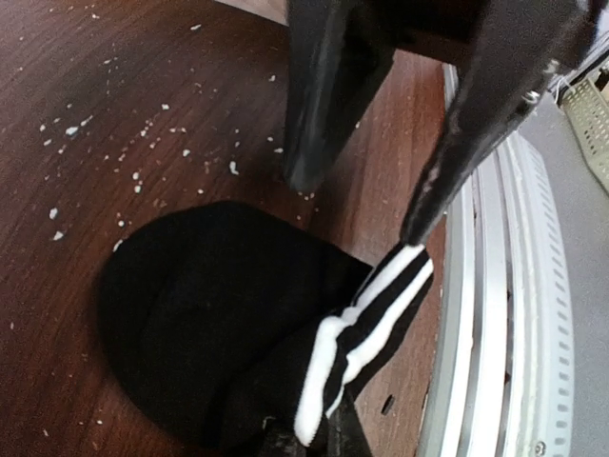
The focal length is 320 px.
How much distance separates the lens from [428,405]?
0.388 feet

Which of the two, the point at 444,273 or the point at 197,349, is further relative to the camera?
the point at 444,273

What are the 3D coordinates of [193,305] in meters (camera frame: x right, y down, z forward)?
(-0.038, 0.022, 0.097)

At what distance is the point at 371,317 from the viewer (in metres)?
0.097

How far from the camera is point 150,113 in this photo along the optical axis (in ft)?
0.404

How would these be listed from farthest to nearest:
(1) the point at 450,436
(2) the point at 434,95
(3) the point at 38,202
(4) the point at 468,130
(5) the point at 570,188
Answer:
(5) the point at 570,188
(2) the point at 434,95
(1) the point at 450,436
(3) the point at 38,202
(4) the point at 468,130

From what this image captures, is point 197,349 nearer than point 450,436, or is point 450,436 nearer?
point 197,349

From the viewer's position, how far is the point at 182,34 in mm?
152

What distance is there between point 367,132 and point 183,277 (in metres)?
0.126

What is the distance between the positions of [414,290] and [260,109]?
0.110m

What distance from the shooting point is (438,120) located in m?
0.212

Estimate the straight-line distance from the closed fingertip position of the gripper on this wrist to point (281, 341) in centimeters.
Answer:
2.3

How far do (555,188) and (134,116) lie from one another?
35.1 centimetres

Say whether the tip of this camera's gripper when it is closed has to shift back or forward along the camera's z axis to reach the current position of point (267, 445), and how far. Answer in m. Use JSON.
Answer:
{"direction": "back", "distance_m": 0.031}

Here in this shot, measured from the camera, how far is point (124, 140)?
113mm

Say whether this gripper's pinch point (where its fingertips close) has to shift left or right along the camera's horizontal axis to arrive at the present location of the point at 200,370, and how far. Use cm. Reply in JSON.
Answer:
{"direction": "left", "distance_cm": 3.5}

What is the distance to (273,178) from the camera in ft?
0.439

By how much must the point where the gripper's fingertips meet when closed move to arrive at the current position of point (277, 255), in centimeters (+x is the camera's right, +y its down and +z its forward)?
(-1.4, -4.6, 2.2)

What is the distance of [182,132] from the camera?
0.126 m

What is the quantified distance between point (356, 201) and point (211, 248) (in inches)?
2.78

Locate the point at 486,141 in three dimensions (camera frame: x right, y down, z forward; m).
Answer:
(0.040, -0.022, 0.065)

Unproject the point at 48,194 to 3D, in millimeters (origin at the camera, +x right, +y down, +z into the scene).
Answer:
(-101, -16, 92)

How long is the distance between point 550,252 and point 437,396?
6.46 inches

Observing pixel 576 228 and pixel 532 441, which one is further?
pixel 576 228

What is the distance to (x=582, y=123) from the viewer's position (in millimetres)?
406

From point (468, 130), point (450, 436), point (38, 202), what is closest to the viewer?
point (468, 130)

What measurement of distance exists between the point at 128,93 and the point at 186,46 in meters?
0.050
